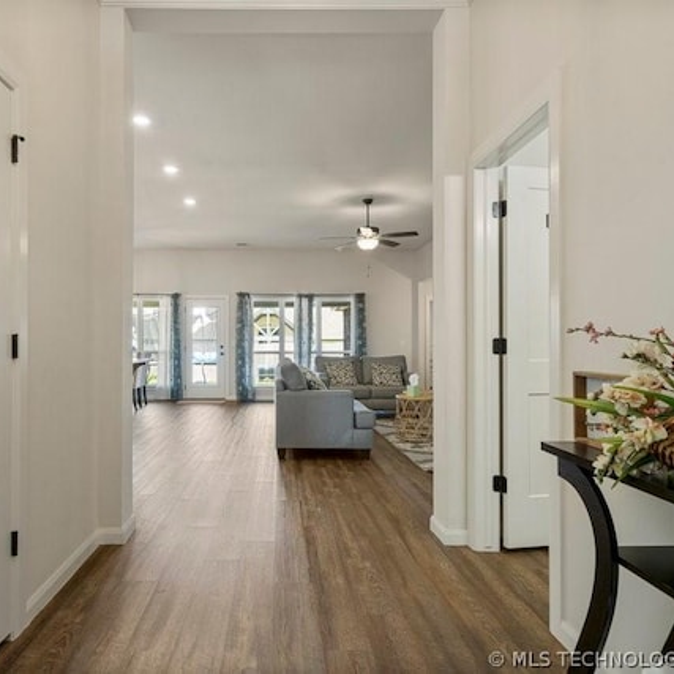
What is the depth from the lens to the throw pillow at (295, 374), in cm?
496.5
